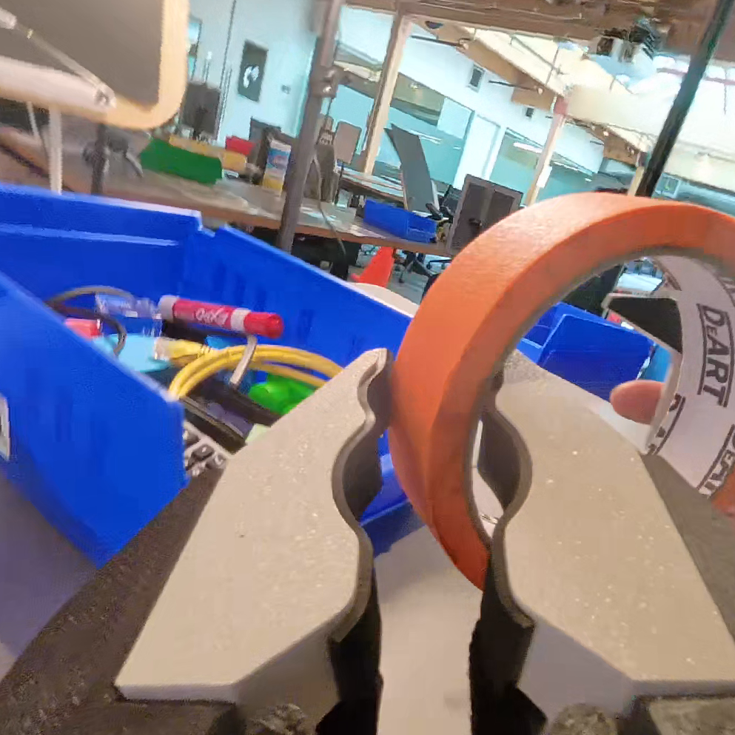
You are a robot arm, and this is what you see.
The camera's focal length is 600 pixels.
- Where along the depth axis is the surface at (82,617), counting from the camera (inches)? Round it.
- I'd say 3 in.
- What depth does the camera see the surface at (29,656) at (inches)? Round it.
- It's 3 in away.
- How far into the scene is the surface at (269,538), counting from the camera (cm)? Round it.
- About 8 cm from the camera.
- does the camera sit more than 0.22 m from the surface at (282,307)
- Yep
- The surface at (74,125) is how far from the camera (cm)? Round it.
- It's 201 cm away.
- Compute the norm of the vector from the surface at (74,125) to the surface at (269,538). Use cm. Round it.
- Best guess: 224 cm.
